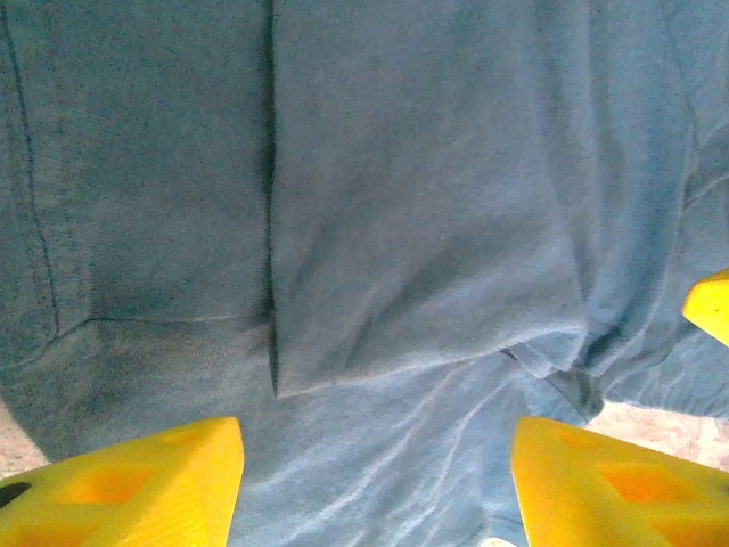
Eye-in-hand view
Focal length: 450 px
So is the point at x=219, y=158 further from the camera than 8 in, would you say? no
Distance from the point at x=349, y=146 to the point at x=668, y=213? 6.6 in
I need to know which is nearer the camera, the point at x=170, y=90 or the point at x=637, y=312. the point at x=170, y=90
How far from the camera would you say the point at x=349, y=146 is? 4.3 in
